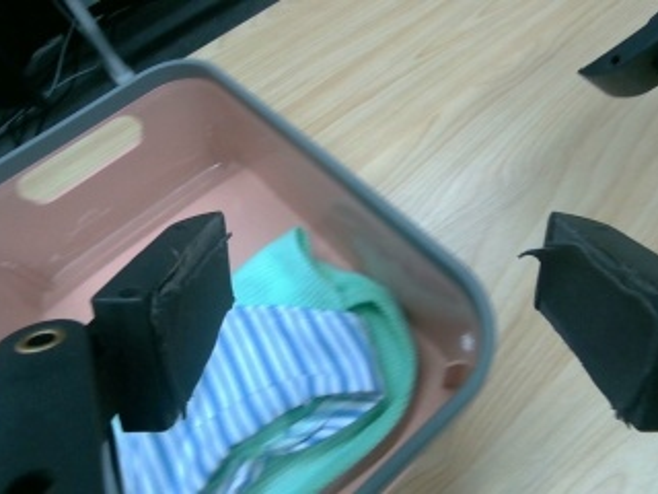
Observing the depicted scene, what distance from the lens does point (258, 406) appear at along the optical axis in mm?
213

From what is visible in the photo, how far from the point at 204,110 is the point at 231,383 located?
18.5cm

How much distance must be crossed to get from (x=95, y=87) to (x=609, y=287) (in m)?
1.843

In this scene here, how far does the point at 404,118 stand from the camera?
34.8 cm

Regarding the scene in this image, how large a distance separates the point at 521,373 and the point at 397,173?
0.516ft

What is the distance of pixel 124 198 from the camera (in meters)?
0.322

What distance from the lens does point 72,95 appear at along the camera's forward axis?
1.601 metres

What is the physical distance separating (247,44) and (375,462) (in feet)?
1.287

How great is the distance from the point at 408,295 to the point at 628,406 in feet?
0.529

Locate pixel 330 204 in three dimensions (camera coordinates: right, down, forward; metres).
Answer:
(0.001, -0.023, 0.244)

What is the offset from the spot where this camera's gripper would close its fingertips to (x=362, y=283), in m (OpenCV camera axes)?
(0.004, 0.018, 0.142)

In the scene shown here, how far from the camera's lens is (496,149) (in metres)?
0.313

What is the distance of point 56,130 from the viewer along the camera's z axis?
0.273 meters

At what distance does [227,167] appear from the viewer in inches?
13.67

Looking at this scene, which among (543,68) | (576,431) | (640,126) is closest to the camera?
(576,431)

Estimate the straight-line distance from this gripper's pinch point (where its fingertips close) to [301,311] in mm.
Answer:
141

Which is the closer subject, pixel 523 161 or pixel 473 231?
pixel 473 231

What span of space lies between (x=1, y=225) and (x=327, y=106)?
0.243 m

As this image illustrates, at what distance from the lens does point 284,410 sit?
0.696ft

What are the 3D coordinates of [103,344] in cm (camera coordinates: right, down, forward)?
(-3.6, 1.6, 7.3)

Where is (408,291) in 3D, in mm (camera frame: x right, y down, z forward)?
(41, 23, 230)

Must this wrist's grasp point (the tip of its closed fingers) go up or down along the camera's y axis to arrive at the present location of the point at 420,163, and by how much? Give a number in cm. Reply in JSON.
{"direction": "up", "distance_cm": 6.2}

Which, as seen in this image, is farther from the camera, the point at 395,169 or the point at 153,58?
the point at 153,58

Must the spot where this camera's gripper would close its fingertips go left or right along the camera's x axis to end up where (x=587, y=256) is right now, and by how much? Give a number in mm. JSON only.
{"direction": "right", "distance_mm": 34}

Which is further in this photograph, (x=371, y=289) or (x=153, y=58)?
(x=153, y=58)

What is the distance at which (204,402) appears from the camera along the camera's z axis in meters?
0.228

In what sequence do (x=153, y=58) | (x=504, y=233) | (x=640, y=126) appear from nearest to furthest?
(x=504, y=233)
(x=640, y=126)
(x=153, y=58)
